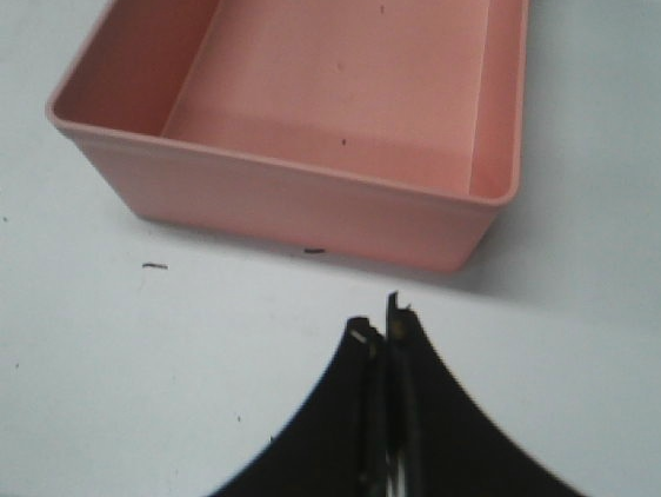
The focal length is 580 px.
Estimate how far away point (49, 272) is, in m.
0.350
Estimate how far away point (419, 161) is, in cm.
40.2
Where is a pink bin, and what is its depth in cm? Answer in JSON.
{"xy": [312, 90], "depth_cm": 43.0}
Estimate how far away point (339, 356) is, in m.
0.095
